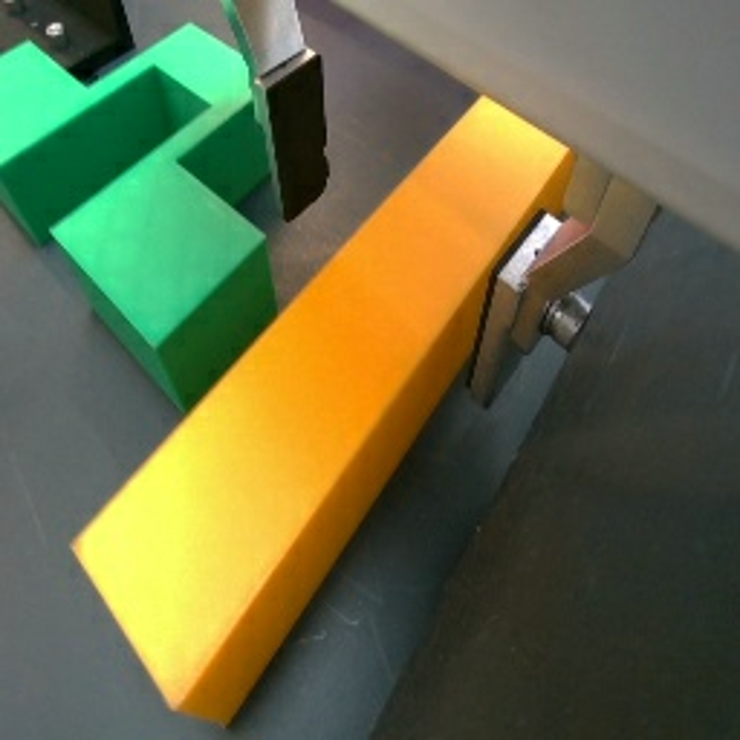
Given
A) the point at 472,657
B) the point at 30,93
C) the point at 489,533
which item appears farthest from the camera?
the point at 30,93

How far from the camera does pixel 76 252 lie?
0.484 feet

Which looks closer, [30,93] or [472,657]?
[472,657]

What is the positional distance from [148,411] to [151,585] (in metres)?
0.072

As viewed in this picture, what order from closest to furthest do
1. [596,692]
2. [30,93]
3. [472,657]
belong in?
[596,692], [472,657], [30,93]

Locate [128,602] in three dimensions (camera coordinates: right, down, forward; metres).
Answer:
(-0.048, 0.036, 0.093)

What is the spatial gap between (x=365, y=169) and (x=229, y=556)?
15.6cm

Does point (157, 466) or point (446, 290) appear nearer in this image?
point (157, 466)

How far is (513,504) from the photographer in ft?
0.408

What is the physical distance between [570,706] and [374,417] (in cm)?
5.9

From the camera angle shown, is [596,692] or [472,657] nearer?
[596,692]

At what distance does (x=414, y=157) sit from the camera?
216 mm

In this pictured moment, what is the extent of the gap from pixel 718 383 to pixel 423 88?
0.187 metres

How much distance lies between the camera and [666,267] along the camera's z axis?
0.147m

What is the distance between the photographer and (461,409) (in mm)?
155

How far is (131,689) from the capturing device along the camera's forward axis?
11.9 centimetres

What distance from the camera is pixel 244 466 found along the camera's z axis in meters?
0.106

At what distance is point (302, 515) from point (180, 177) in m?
0.112

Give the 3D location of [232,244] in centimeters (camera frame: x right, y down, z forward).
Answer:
(-4.2, -3.1, 14.8)

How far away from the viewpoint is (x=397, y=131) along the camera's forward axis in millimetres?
225

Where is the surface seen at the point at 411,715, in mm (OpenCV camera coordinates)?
(11, 59, 102)

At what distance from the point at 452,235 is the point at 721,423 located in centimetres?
7.7

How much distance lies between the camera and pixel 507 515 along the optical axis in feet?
0.402
